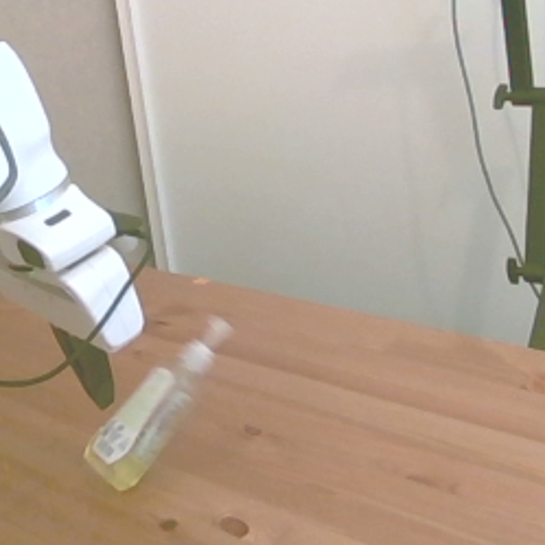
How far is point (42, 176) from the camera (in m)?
0.687
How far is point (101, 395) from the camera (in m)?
0.778
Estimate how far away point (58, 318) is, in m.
0.734
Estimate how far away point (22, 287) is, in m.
0.770
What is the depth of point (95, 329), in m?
0.676
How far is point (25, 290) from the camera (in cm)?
76.8
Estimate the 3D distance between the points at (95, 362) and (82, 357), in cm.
1.4
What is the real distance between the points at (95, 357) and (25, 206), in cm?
16.6
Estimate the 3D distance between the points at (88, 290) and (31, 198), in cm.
8.6
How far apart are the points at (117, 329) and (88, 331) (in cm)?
3.2
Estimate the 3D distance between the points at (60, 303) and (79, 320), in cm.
2.8
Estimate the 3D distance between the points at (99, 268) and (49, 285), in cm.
7.6
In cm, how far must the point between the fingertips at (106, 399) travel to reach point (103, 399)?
1.2
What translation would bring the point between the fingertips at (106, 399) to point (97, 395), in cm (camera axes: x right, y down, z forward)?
-0.6, -0.9, -1.8
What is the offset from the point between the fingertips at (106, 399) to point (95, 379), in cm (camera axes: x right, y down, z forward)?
-0.7, -2.4, -2.4
